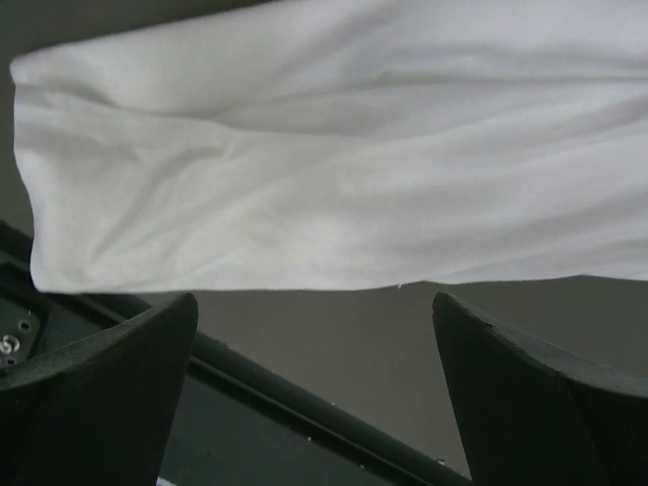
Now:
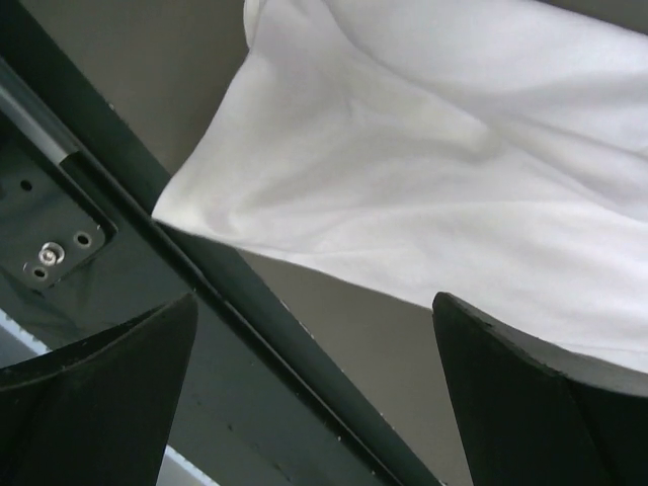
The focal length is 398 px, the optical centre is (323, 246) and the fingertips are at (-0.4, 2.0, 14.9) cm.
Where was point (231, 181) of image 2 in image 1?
[68, 243]
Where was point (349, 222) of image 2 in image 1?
[187, 240]
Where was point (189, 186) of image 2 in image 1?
[40, 258]
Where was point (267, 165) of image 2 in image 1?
[91, 222]
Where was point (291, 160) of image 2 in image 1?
[108, 212]
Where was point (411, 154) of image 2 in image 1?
[183, 169]
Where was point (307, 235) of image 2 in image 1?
[157, 263]
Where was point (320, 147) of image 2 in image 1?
[128, 192]
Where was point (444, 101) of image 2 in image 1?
[188, 119]
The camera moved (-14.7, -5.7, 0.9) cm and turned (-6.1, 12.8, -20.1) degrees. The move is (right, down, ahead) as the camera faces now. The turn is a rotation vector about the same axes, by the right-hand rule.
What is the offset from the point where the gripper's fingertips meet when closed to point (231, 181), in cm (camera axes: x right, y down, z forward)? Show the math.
In image 1: (68, 243)
Lens distortion: small
With the camera's turn undone = (68, 243) rotated by (6.1, -12.8, 20.1) degrees = (-57, 71)
Shift in x = -57 − 231 = -288 px
Pixels from centre = -57 − 323 = -380 px
Depth = (focal length × move right − pixels from centre × move ahead) ÷ shift = (398 × (-14.7) − (-380) × 0.9) ÷ (-288) = (-5850.6 − (-342)) ÷ (-288) = -5508.6 ÷ (-288) = 19.1 cm
Right of the camera = (x − centre x) × depth ÷ focal length = (231 − 323) × 19.1 ÷ 398 = -4.4 cm
Down from the camera = (y − centre y) × depth ÷ focal length = (181 − 246) × 19.1 ÷ 398 = -3.1 cm
From the fingertips = (right, down, depth) − fingertips = (-4.4, -3.1, 19.1) − (-0.4, 2.0, 14.9) = (-4.0, -5.1, 4.2) cm
Would the fingertips close on that exact spot? no
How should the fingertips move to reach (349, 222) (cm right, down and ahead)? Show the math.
In image 1: (187, 240)
Lens distortion: small
With the camera's turn undone = (187, 240) rotated by (6.1, -12.8, 20.1) degrees = (97, 126)
Shift in x = 97 − 349 = -252 px
Pixels from centre = 97 − 323 = -226 px
Depth = (focal length × move right − pixels from centre × move ahead) ÷ shift = (398 × (-14.7) − (-226) × 0.9) ÷ (-252) = (-5850.6 − (-203.4)) ÷ (-252) = -5647.2 ÷ (-252) = 22.4 cm
Right of the camera = (x − centre x) × depth ÷ focal length = (349 − 323) × 22.4 ÷ 398 = 1.5 cm
Down from the camera = (y − centre y) × depth ÷ focal length = (222 − 246) × 22.4 ÷ 398 = -1.4 cm
From the fingertips = (right, down, depth) − fingertips = (1.5, -1.4, 22.4) − (-0.4, 2.0, 14.9) = (1.9, -3.4, 7.5) cm
Would the fingertips close on that exact spot? no
